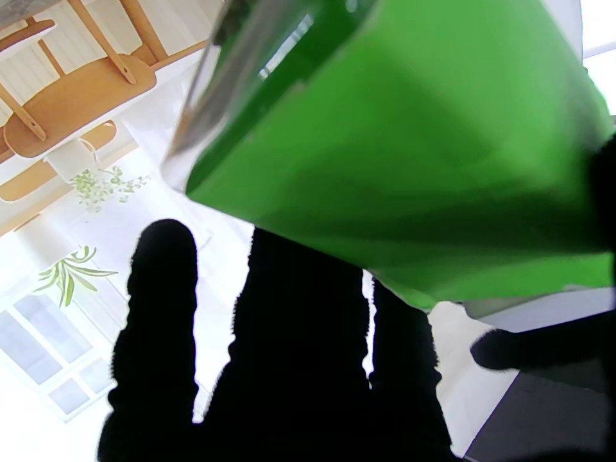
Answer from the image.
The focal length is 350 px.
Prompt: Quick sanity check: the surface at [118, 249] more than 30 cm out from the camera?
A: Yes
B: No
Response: A

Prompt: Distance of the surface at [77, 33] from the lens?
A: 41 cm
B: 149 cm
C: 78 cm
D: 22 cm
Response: A

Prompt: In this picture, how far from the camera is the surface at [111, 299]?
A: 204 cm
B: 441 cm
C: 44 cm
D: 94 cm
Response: C

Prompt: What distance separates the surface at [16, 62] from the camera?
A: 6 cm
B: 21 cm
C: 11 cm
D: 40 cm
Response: D

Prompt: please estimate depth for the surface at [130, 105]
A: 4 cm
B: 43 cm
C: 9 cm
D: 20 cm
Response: B

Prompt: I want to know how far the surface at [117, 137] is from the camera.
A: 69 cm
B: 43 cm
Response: B

